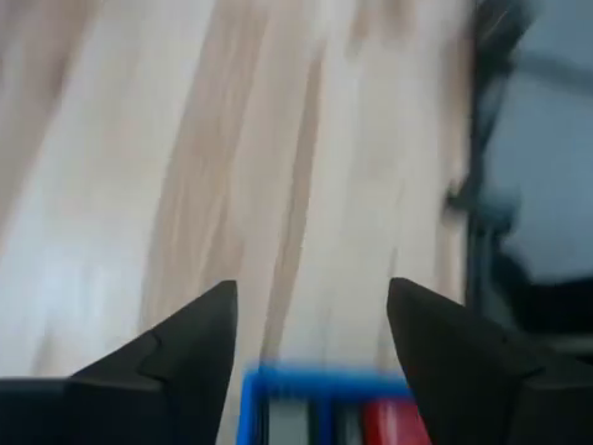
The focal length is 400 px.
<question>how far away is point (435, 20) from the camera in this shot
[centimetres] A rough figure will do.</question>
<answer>39 cm.</answer>
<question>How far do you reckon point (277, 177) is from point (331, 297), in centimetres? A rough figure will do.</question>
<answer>10 cm.</answer>
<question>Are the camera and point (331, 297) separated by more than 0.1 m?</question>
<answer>Yes.</answer>
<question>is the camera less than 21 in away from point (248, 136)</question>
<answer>Yes.</answer>
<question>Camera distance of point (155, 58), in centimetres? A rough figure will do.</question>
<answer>31 cm.</answer>
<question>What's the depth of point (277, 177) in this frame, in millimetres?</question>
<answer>305 mm.</answer>
